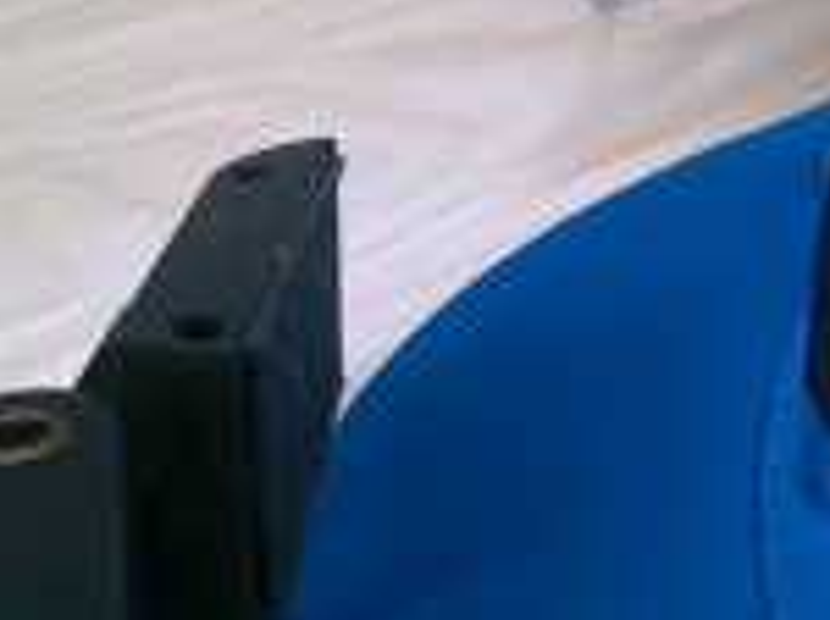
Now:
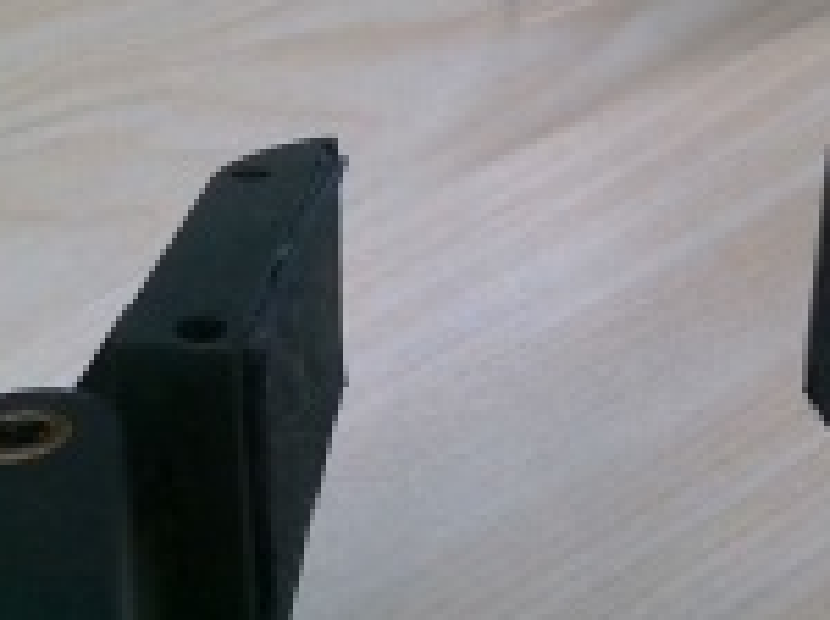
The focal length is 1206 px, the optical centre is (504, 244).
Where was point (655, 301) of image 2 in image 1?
hidden
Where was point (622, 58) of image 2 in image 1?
[713, 77]
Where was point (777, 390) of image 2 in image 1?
out of view
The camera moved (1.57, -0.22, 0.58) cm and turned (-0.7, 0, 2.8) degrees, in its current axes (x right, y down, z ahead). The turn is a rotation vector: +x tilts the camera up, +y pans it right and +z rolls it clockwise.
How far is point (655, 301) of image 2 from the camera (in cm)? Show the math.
In image 1: hidden, so can't triangulate
Estimated depth: about 18.6 cm
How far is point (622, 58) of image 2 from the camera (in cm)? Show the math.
In image 1: (713, 77)
Lens distortion: small
Corrected for the turn = (713, 77) rotated by (0.7, 0, -2.8) degrees = (705, 52)
Disparity in x = 705 - 622 = 83 px
Pixels from centre = 705 - 504 = 201 px
Depth = (focal length * move right - pixels from centre * move ahead) / disparity = (1206 * 1.57 - 201 * 0.58) / 83 = (1893.42 - 116.58) / 83 = 1776.84 / 83 = 21.4 cm
